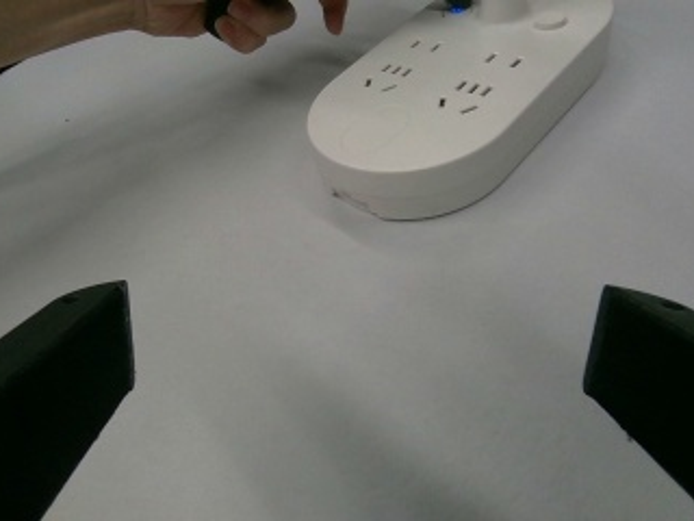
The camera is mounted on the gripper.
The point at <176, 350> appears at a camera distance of 20.4 cm.
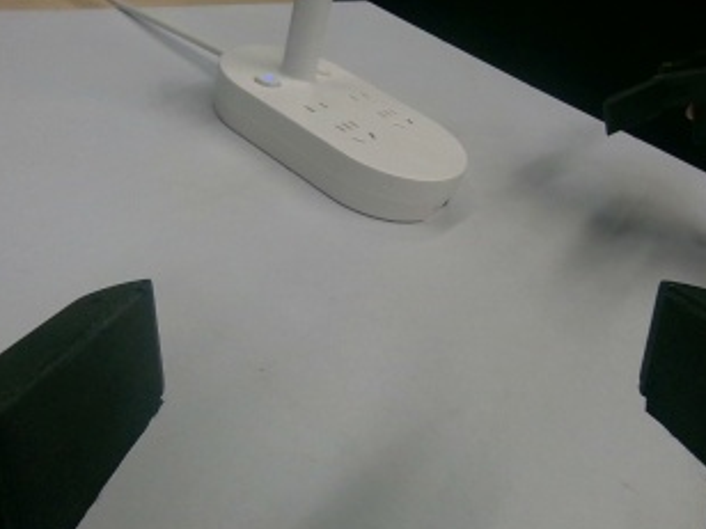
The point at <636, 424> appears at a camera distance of 22.3 cm.
